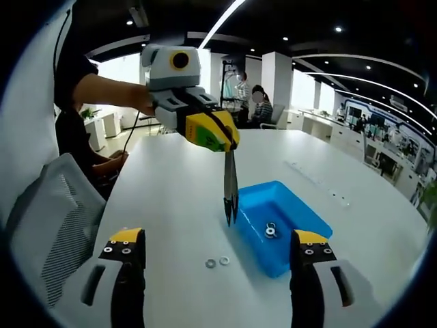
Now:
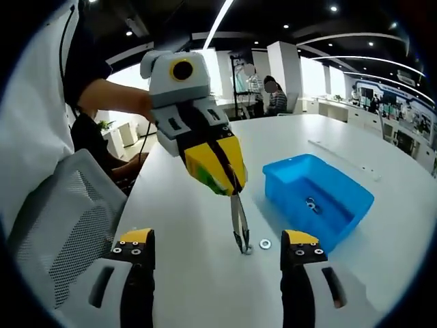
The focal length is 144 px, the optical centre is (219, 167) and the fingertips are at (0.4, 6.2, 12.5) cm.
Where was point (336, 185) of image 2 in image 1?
[298, 214]
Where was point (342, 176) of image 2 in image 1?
[304, 207]
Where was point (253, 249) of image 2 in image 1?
[216, 264]
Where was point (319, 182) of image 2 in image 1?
[284, 208]
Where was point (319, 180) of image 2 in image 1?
[284, 206]
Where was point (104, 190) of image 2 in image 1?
[85, 194]
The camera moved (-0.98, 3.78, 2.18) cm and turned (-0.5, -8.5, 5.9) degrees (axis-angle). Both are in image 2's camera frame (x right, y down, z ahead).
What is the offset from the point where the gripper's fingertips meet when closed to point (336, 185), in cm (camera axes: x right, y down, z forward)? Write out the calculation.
In image 1: (298, 214)
Lens distortion: too large to triangulate
Depth by eye ≈ 18.5 cm
Right of the camera ≈ 20.0 cm
Down from the camera ≈ 3.1 cm
From the fingertips = (right, down, depth) - fingertips = (20.0, 3.1, 18.5) - (0.4, 6.2, 12.5) = (19.6, -3.1, 6.0) cm
Between the fingers? no
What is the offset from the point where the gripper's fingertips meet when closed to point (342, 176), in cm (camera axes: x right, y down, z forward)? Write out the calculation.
In image 1: (304, 207)
Lens distortion: too large to triangulate
Depth by eye ≈ 17.2 cm
Right of the camera ≈ 20.2 cm
Down from the camera ≈ 1.5 cm
From the fingertips = (right, down, depth) - fingertips = (20.2, 1.5, 17.2) - (0.4, 6.2, 12.5) = (19.8, -4.7, 4.7) cm
Between the fingers? no
